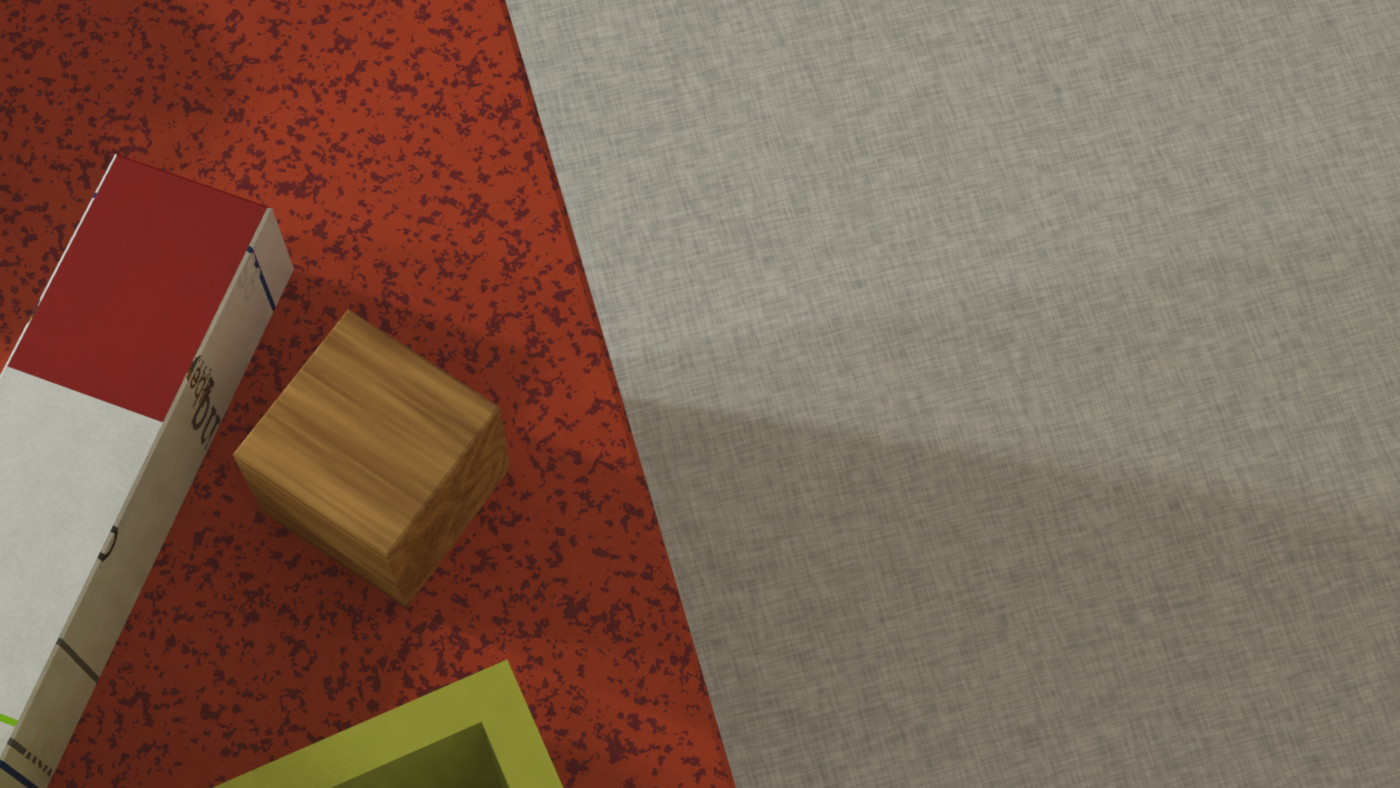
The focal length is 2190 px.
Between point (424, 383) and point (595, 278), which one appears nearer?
point (424, 383)

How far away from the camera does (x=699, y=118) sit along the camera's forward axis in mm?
1601

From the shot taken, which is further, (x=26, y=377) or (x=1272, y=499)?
(x=1272, y=499)

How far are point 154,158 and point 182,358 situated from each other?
8.5cm

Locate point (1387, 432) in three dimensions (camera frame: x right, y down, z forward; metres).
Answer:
(0.479, 0.027, 1.526)

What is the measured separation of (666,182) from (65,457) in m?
1.09

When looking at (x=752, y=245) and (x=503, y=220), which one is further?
(x=752, y=245)

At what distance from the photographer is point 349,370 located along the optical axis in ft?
1.70

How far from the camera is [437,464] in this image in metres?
0.51

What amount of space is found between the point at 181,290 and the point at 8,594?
8.3 centimetres

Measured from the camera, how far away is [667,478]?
1.50m

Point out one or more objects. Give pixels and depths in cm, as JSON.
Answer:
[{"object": "block", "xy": [376, 457], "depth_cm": 50.9}]

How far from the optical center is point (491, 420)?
0.52 m

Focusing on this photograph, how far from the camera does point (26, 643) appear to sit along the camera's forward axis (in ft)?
1.63

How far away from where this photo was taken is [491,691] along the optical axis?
1.506 ft

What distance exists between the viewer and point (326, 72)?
596mm

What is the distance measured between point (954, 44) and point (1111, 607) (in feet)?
1.44

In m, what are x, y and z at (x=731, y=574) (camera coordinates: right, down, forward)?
(0.021, 0.122, 1.477)
